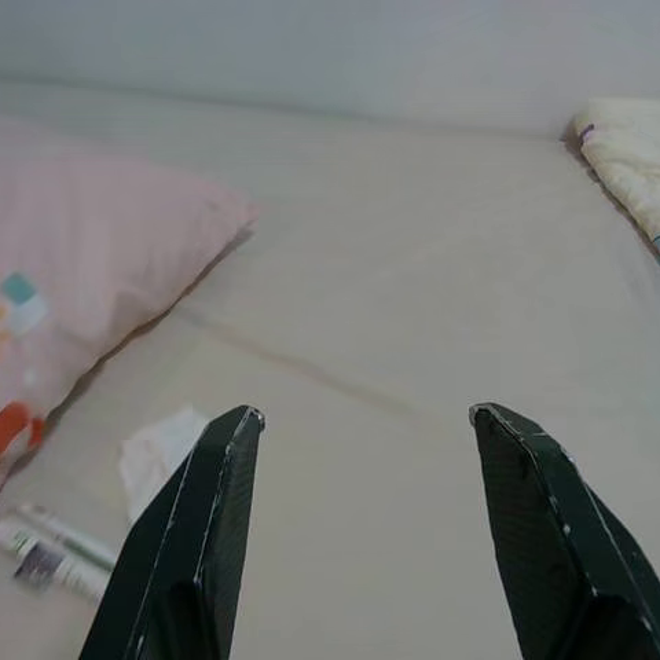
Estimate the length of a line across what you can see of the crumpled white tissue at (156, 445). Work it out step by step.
Physical span ≈ 8.5 cm
Edge pixels: (123, 488), (188, 406)
Span in pixels = √((188 − 123)² + (488 − 406)²) = 105 px
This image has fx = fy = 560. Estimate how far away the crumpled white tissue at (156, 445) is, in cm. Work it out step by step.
Distance = focal length × physical span ÷ span in pixels = 560 × 8.5 ÷ 105 = 45.3 cm
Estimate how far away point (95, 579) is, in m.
0.36
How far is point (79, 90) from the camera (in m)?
0.88
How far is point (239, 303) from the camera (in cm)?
57.4
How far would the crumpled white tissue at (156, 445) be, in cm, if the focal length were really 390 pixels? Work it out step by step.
Distance = focal length × physical span ÷ span in pixels = 390 × 8.5 ÷ 105 = 31.6 cm
